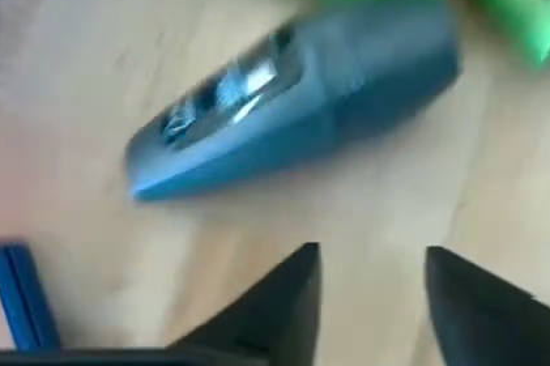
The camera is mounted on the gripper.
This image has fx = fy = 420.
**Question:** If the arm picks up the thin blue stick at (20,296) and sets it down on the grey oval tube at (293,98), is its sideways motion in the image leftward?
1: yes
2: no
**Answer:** 2

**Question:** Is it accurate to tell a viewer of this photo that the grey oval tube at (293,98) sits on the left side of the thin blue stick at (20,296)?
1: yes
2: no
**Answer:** 2

